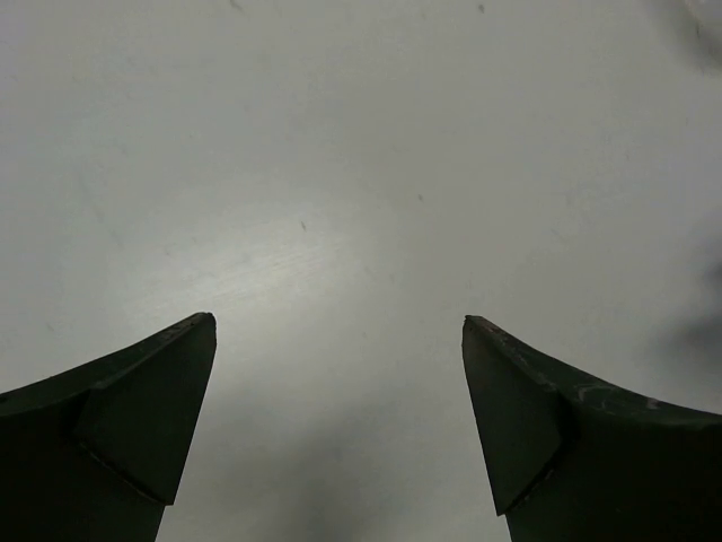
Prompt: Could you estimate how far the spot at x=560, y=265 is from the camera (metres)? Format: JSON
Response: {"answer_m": 0.344}

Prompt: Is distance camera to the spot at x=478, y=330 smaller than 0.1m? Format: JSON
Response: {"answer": false}

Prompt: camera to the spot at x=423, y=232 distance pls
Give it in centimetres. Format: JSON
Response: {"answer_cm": 32.4}

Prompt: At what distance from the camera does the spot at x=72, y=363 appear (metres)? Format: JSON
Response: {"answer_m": 0.259}

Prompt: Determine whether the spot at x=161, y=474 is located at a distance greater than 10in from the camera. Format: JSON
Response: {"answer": false}

